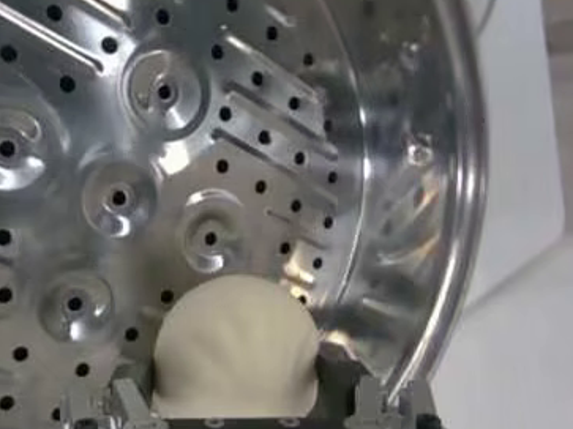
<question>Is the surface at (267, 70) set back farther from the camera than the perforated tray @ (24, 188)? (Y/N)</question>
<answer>Y</answer>
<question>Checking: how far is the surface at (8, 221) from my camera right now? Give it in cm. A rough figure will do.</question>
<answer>about 20 cm</answer>
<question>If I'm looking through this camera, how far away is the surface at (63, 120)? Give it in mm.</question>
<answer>about 207 mm</answer>
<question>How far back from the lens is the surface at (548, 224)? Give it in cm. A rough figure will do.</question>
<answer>about 66 cm</answer>
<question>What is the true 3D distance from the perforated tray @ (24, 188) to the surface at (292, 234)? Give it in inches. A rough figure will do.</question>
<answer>about 5 in</answer>
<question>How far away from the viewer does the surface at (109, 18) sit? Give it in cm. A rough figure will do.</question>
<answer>about 21 cm</answer>
